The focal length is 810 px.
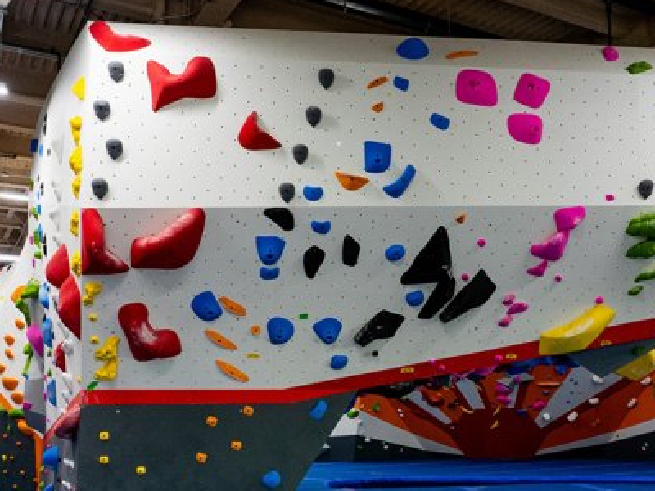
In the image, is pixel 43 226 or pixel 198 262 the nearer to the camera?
pixel 198 262

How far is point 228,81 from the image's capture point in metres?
4.78

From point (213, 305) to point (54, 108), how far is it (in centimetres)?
191

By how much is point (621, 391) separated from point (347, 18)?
8.62 metres

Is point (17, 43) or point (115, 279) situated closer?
point (115, 279)

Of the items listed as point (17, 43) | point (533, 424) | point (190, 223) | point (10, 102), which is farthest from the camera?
point (533, 424)

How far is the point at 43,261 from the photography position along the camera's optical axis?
5803mm

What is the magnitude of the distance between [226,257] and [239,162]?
1.83ft

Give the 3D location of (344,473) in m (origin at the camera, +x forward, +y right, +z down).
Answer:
(10.66, 0.23, 3.05)

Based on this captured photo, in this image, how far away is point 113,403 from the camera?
4.66m

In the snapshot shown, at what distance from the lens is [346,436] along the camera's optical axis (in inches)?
577

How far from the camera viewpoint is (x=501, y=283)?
5071 millimetres

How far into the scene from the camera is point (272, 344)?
15.9ft

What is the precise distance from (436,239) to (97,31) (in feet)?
7.66

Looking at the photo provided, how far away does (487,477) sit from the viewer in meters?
9.87

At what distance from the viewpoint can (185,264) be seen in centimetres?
466

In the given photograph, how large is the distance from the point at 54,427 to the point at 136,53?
2415 mm

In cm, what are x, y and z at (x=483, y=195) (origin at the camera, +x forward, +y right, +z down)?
(489, 95, -30)

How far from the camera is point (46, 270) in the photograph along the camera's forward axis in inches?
203

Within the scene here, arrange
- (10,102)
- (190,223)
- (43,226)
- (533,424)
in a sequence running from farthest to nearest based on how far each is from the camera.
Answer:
(533,424)
(10,102)
(43,226)
(190,223)

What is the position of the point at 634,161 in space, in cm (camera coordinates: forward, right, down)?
(510, 195, -53)

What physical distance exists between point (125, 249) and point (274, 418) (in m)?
1.33
